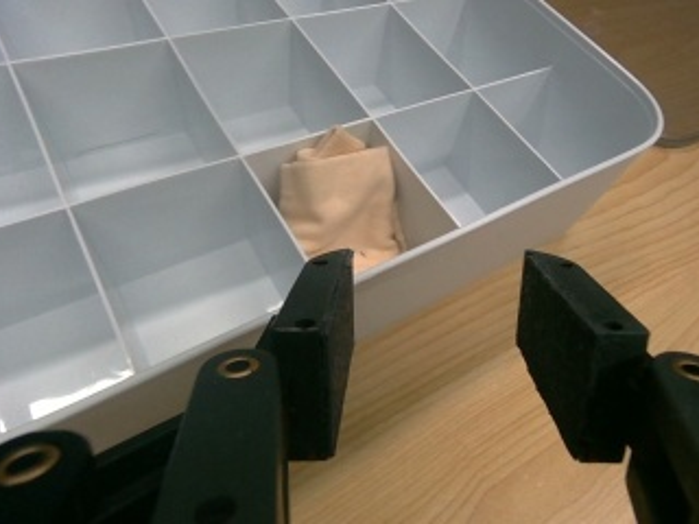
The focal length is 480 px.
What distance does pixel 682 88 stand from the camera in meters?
0.362

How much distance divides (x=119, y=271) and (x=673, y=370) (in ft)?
0.655

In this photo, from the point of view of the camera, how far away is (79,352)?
0.645ft

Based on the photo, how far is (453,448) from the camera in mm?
194

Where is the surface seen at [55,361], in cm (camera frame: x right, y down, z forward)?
(-11.3, 3.9, 19.4)

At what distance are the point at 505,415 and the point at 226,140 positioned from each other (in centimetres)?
16.8

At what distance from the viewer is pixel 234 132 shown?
0.888ft

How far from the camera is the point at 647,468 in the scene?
0.064 meters

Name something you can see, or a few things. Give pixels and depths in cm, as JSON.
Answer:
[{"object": "folded beige cloth", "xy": [341, 199], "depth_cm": 19.4}]

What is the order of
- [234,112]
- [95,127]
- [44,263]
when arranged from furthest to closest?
[234,112], [95,127], [44,263]

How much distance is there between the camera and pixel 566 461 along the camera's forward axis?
195 mm

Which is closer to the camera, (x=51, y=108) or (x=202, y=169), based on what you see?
(x=202, y=169)

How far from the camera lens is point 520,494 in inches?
7.35

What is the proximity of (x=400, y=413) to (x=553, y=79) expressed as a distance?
0.200 m

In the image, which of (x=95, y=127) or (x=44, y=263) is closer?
(x=44, y=263)

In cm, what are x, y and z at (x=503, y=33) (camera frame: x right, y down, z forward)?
(9.3, -13.7, 27.6)

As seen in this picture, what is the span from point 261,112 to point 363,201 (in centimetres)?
11.7

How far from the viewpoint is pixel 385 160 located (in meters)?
0.201
